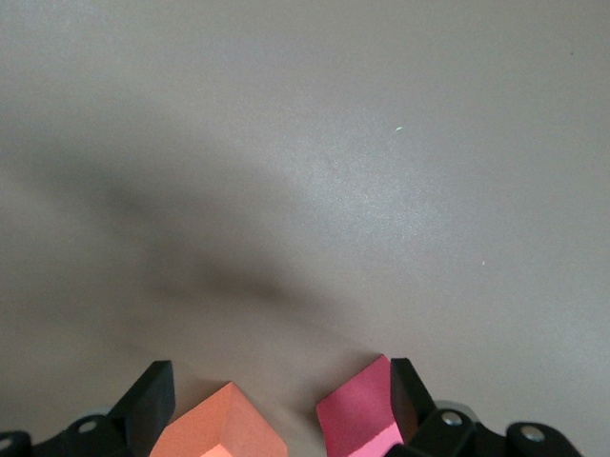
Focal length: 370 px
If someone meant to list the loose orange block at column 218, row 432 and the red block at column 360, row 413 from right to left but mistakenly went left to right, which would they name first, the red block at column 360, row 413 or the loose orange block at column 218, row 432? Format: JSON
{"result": "the loose orange block"}

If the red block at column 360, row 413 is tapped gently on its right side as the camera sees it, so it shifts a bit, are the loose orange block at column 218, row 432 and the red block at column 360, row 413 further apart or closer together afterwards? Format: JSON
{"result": "closer together"}

